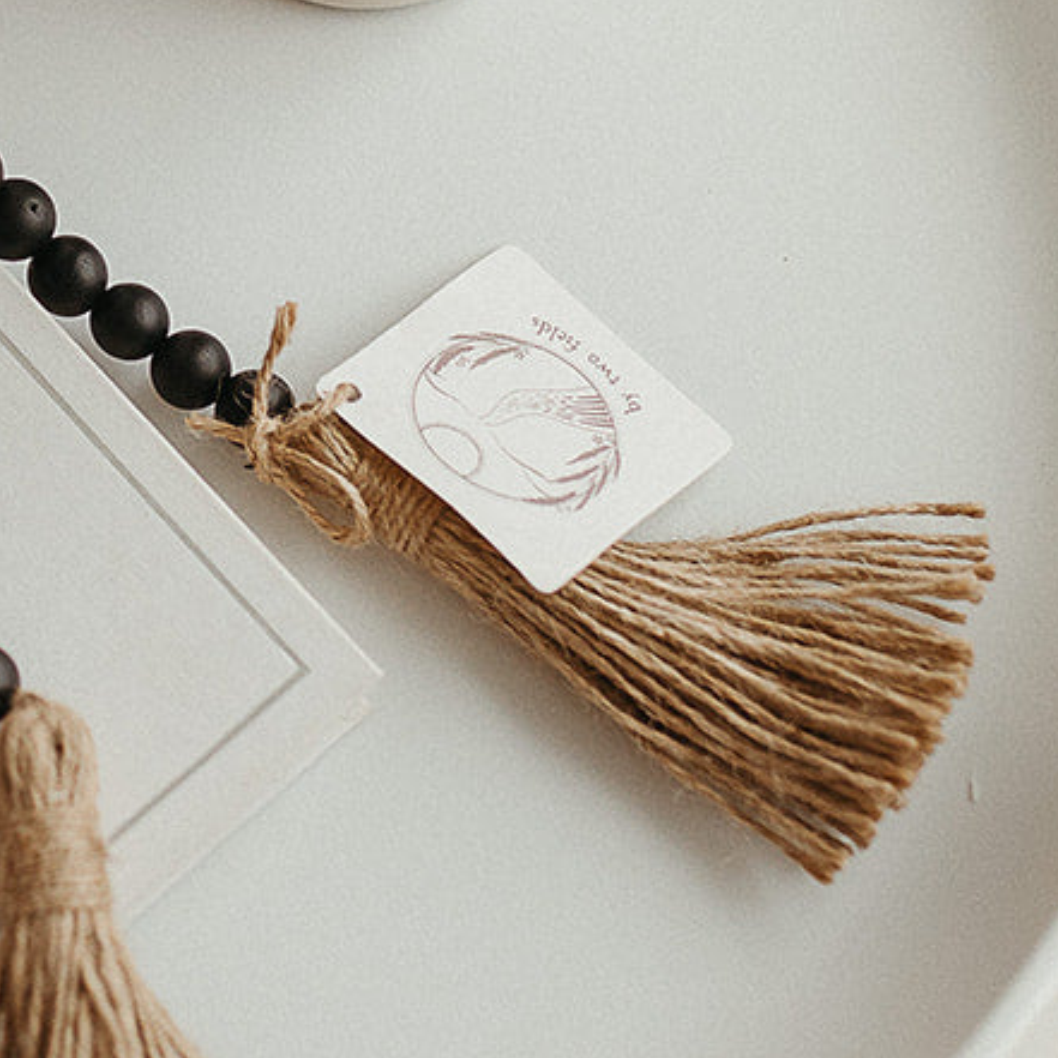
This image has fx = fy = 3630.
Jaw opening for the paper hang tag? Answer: Roughly 0.049 metres
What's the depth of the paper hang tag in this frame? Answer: Roughly 0.710 metres
